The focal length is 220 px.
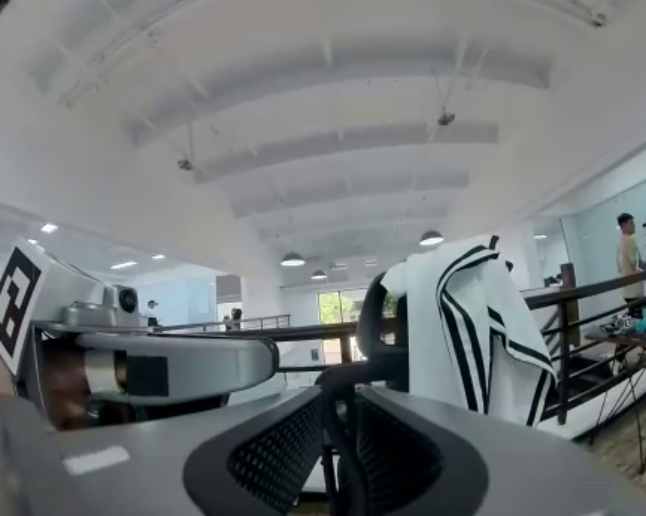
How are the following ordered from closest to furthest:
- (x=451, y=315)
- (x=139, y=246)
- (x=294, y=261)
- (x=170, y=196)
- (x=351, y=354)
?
(x=451, y=315) → (x=351, y=354) → (x=139, y=246) → (x=170, y=196) → (x=294, y=261)

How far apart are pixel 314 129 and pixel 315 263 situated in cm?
475.3

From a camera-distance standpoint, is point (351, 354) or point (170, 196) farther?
point (170, 196)

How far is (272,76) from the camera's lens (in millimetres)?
2175

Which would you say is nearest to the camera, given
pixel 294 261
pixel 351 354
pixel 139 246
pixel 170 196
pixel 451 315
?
pixel 451 315

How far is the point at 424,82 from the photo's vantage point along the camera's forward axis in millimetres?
2259

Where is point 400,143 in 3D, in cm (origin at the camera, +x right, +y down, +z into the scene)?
(122.4, -187.8, 337.2)

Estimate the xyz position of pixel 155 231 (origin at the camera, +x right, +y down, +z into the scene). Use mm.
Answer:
(-2713, -465, 3271)

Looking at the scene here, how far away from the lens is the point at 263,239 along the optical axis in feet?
22.242

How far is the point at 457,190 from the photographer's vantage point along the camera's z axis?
463.0cm

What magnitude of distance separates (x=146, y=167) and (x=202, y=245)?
1.830m

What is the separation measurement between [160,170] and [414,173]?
4.600 meters

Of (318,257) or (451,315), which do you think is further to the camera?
(318,257)

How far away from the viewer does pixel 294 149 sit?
3.606 metres

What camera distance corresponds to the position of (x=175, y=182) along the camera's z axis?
3.578 meters

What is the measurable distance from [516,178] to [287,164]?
3.955 metres

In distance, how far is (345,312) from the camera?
6.822 metres

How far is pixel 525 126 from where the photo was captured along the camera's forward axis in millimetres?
2408

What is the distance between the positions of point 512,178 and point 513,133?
75.1 cm

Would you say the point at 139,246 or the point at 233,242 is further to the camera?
the point at 233,242

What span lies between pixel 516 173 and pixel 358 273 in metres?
5.152

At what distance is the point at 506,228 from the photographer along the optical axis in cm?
354.4

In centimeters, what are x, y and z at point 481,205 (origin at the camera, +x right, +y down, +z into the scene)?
(335.0, -120.5, 415.5)
